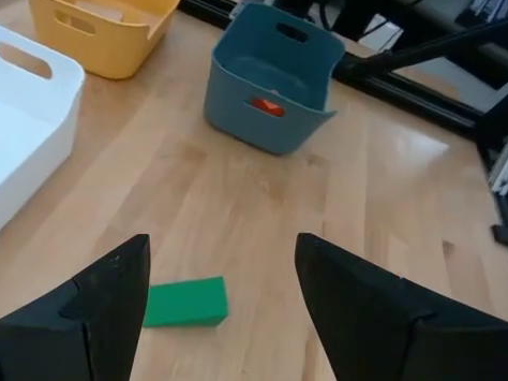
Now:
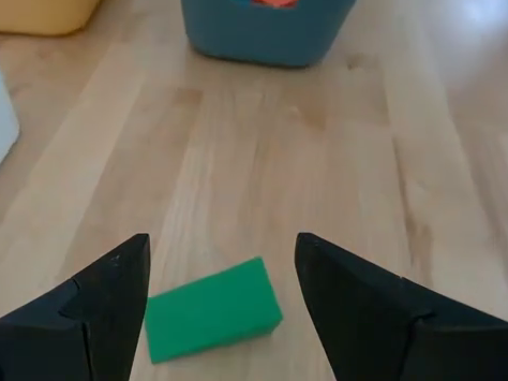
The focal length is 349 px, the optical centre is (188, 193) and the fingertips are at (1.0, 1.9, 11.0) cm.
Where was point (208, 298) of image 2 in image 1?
[185, 294]
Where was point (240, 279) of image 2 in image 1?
[206, 287]
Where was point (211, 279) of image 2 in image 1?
[188, 283]
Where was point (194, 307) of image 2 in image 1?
[176, 297]
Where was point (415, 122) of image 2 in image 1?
[340, 215]
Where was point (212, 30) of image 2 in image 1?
[223, 113]
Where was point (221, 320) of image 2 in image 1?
[191, 308]
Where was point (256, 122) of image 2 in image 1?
[238, 186]
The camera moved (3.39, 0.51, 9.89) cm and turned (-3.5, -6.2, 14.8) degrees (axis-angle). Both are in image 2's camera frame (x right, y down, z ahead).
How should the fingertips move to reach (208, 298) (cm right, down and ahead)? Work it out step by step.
Same point in image 1: (185, 294)
Lens distortion: small
Without the rotation = (185, 294) rotated by (3.5, 6.2, -14.8) degrees = (245, 265)
Disparity in x = 245 - 208 = 37 px
Pixels from centre = 245 - 188 = 57 px
Depth = (focal length * move right - pixels from centre * move ahead) / disparity = (349 * 3.39 - 57 * 9.89) / 37 = (1183.11 - 563.73) / 37 = 619.38 / 37 = 16.7 cm
Right of the camera = (x - centre x) * depth / focal length = (208 - 188) * 16.7 / 349 = 1.0 cm
Down from the camera = (y - centre y) * depth / focal length = (298 - 193) * 16.7 / 349 = 5.0 cm
Offset = (right, down, depth) - fingertips = (1.0, 5.0, 16.7) - (1.0, 1.9, 11.0) = (0.0, 3.1, 5.7) cm
Between the fingers? no
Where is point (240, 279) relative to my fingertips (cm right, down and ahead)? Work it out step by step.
Same point in image 1: (206, 287)
Lens distortion: small
Without the rotation = (206, 287) rotated by (3.5, 6.2, -14.8) degrees = (264, 253)
Disparity in y = 253 - 279 = -26 px
Pixels from centre = 253 - 193 = 60 px
Depth = (focal length * move down - pixels from centre * move ahead) / disparity = (349 * 0.51 - 60 * 9.89) / (-26) = (177.99 - 593.4) / (-26) = -415.41 / (-26) = 16.0 cm
Right of the camera = (x - centre x) * depth / focal length = (240 - 188) * 16.0 / 349 = 2.4 cm
Down from the camera = (y - centre y) * depth / focal length = (279 - 193) * 16.0 / 349 = 3.9 cm
Offset = (right, down, depth) - fingertips = (2.4, 3.9, 16.0) - (1.0, 1.9, 11.0) = (1.4, 2.0, 5.0) cm
Between the fingers? no
